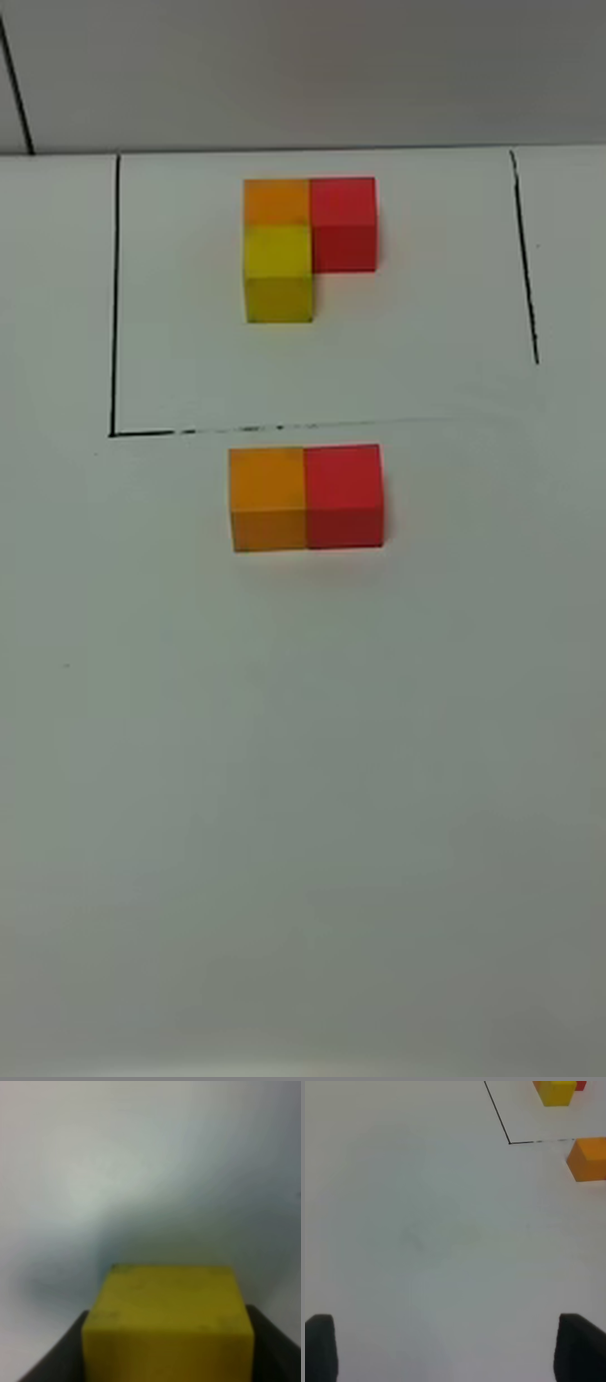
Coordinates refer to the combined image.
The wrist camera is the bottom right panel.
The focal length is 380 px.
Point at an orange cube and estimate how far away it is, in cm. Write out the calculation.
Pixel: (591, 1158)
Endpoints: (590, 1138), (593, 1180)
Span in pixels = sqrt((593 - 590)^2 + (1180 - 1138)^2) = 42 px
Actual span: about 5.4 cm
Depth = focal length * actual span / span in pixels = 380 * 5.4 / 42 = 48.9 cm
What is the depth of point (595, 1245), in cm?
44.1
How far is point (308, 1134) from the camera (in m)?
0.537
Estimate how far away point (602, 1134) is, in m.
0.562
